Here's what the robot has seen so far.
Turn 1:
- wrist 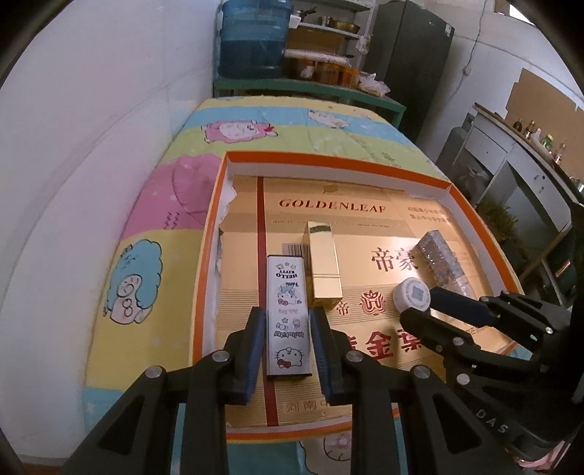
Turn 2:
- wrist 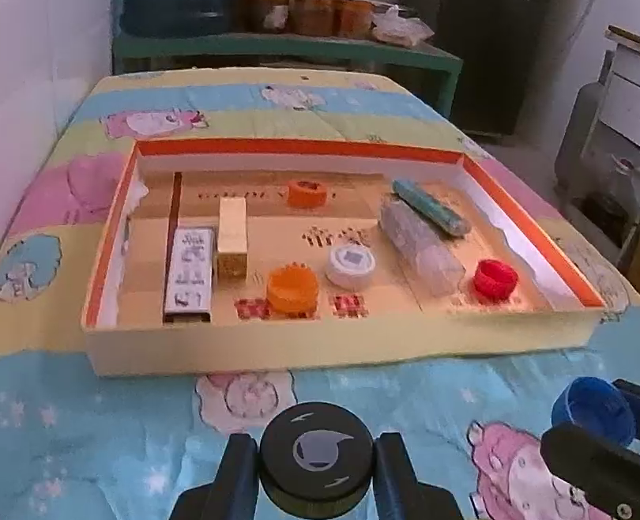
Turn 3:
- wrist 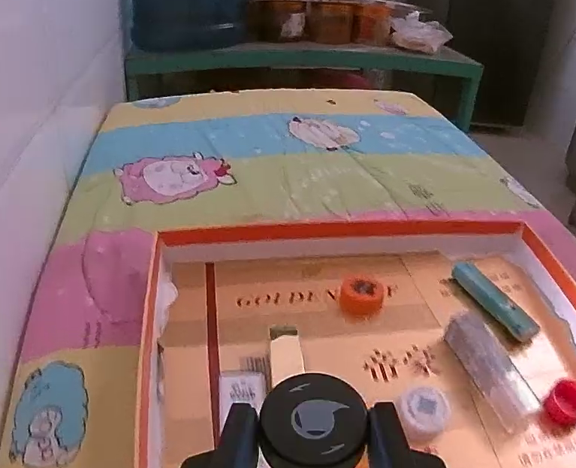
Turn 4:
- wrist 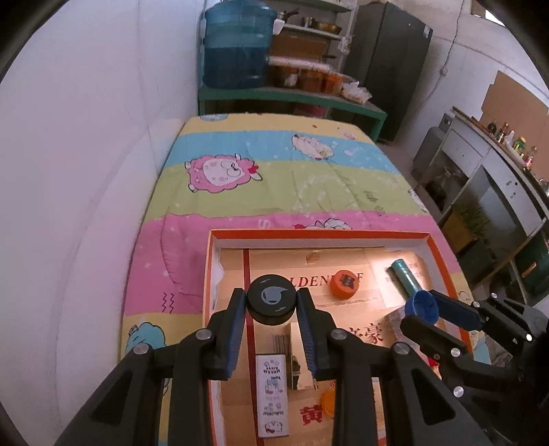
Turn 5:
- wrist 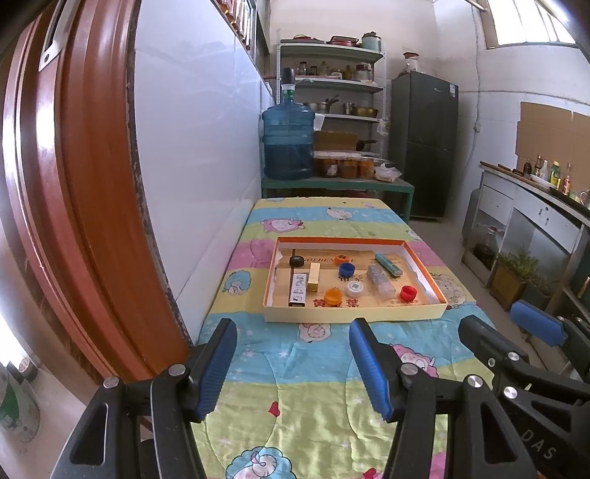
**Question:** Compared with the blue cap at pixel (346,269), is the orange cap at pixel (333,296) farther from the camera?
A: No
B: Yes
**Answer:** A

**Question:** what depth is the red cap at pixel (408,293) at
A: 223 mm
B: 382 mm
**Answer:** B

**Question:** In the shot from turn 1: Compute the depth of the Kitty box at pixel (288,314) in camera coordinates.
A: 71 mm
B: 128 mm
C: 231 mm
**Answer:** B

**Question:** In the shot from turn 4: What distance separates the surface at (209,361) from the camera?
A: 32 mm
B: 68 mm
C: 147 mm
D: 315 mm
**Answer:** B

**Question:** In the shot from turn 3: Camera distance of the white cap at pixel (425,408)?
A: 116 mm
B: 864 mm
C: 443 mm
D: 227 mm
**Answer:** D

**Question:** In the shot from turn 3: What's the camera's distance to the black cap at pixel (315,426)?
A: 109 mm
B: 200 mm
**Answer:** A

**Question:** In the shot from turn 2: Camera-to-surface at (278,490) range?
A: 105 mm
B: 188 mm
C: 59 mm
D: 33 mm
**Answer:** A

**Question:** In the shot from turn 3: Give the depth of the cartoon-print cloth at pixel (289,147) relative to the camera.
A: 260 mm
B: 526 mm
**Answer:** B

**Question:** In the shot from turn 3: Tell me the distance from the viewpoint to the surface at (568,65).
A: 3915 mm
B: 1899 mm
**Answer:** B

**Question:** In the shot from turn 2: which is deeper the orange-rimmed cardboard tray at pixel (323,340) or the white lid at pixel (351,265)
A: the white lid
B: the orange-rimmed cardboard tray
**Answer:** A

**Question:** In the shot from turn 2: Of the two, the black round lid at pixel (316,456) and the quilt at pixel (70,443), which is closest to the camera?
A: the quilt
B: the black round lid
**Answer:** B

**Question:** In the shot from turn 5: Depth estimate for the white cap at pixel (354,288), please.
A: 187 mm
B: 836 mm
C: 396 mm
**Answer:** C

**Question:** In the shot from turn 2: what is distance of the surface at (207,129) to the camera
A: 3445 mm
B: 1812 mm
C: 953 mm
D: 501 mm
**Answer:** D

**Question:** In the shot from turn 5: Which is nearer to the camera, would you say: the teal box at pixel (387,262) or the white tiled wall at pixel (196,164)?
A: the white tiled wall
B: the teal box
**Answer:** A

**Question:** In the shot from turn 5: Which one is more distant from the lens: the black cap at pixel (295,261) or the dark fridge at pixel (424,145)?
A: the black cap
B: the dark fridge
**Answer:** B

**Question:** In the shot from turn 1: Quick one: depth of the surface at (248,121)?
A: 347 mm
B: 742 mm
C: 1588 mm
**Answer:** A

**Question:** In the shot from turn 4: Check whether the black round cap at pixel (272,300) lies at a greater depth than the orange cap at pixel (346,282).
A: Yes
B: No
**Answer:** B

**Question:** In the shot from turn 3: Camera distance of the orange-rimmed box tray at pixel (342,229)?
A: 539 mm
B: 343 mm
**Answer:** B

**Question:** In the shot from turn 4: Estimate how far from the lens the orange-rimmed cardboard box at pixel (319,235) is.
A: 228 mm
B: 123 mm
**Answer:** A

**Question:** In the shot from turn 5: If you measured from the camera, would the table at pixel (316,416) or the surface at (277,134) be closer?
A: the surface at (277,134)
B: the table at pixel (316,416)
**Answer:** B

